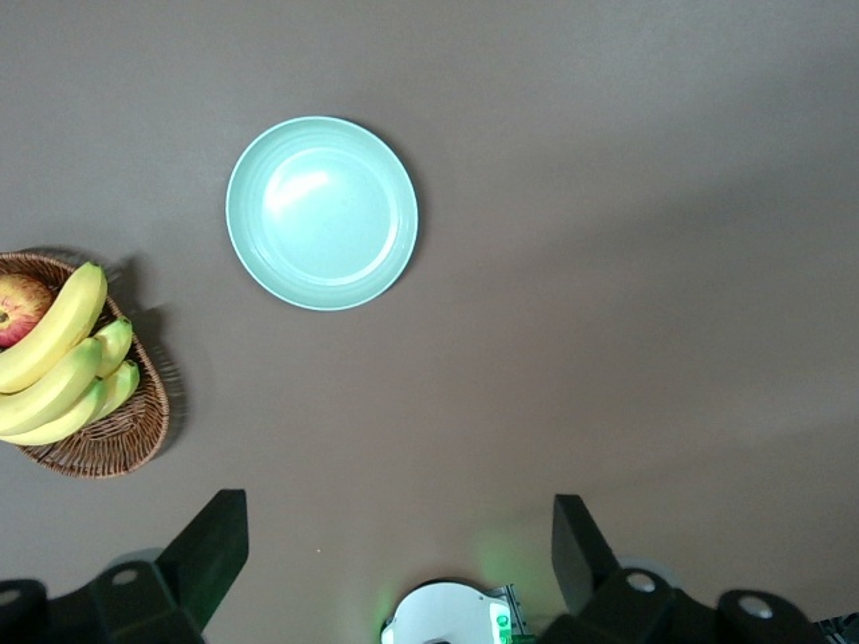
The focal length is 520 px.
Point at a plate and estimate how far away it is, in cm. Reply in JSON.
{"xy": [320, 195], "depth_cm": 55.2}
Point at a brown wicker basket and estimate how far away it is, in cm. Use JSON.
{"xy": [121, 442], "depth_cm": 63.2}
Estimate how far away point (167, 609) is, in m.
0.09
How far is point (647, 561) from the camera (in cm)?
72.3
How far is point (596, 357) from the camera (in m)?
0.62
